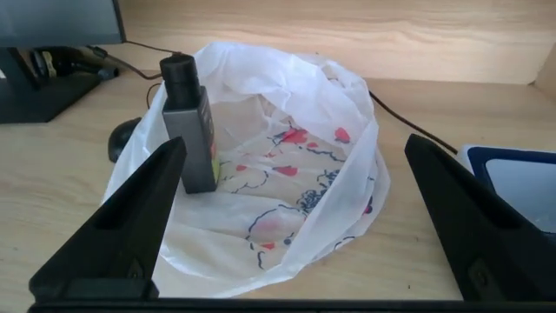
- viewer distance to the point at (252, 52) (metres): 0.399
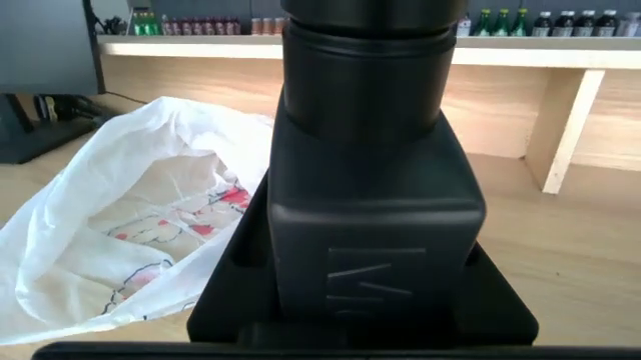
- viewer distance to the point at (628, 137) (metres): 0.449
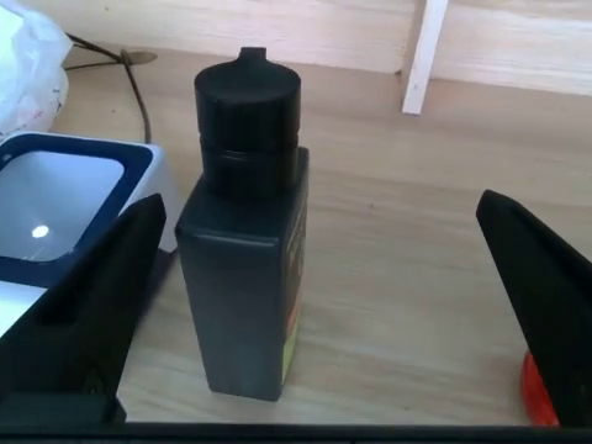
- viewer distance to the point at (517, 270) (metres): 0.103
